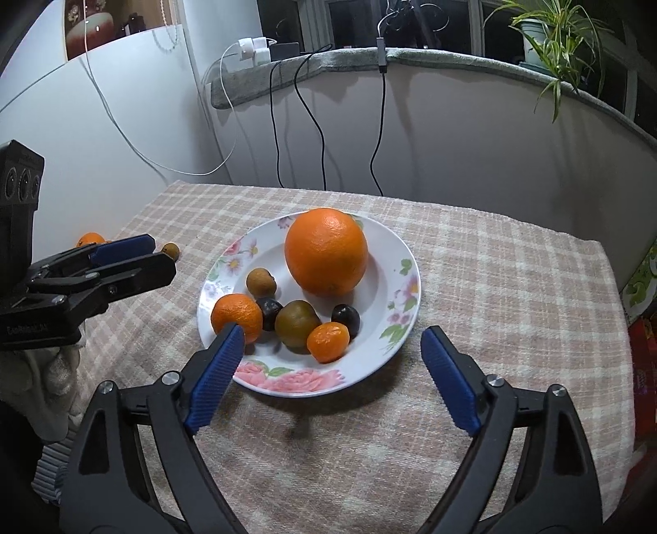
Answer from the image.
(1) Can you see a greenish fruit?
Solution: yes
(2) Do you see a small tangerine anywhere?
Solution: yes
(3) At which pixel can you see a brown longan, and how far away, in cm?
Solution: (260, 280), 20.6 centimetres
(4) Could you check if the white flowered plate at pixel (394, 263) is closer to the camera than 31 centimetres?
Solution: yes
